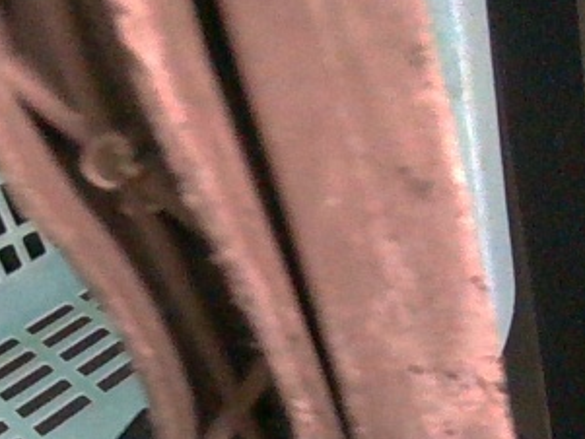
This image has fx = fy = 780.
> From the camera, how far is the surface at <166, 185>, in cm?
around 7.5 centimetres
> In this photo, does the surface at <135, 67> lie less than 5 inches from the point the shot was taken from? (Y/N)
Y
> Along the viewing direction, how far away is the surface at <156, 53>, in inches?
around 2.7 inches
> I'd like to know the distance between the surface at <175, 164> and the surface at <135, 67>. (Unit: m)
around 0.009 metres
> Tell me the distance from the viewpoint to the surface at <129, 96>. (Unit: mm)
around 74 millimetres
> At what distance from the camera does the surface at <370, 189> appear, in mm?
around 71 millimetres
